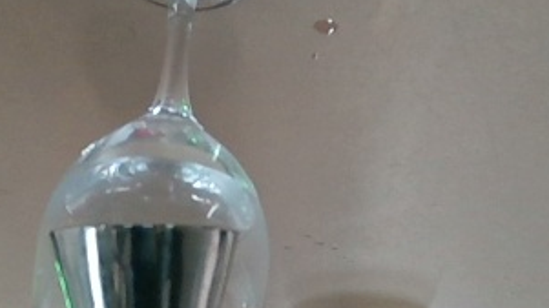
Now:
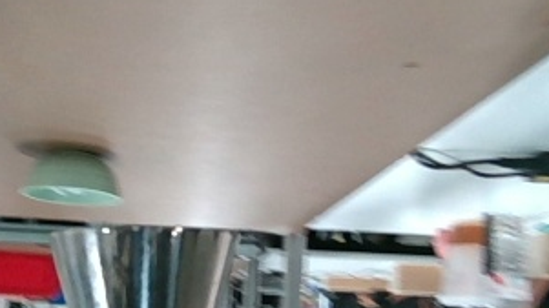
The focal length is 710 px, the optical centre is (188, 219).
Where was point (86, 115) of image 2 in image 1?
[424, 269]
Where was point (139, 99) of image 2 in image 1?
[524, 234]
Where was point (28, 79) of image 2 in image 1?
[389, 207]
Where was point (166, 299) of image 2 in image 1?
moved
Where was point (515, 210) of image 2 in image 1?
out of view
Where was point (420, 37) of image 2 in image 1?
out of view
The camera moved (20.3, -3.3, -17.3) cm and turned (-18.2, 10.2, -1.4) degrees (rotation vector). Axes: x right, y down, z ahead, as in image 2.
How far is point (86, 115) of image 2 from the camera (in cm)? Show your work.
In image 1: (424, 269)
Lens distortion: small
Without the rotation = (424, 269) rotated by (18.2, -10.2, 1.4) degrees = (295, 46)
Parallax in x = 295 - 86 = 209 px
Pixels from centre = 295 - 188 = 107 px
Depth = (focal length * move right - pixels from centre * move ahead) / parallax = (710 * 20.3 - 107 * (-17.3)) / 209 = (14413 - (-1851.1)) / 209 = 16264.1 / 209 = 77.8 cm
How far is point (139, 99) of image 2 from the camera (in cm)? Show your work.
In image 1: (524, 234)
Lens distortion: small
Without the rotation = (524, 234) rotated by (18.2, -10.2, 1.4) degrees = (392, 15)
Parallax in x = 392 - 139 = 253 px
Pixels from centre = 392 - 188 = 204 px
Depth = (focal length * move right - pixels from centre * move ahead) / parallax = (710 * 20.3 - 204 * (-17.3)) / 253 = (14413 - (-3529.2)) / 253 = 17942.2 / 253 = 70.9 cm
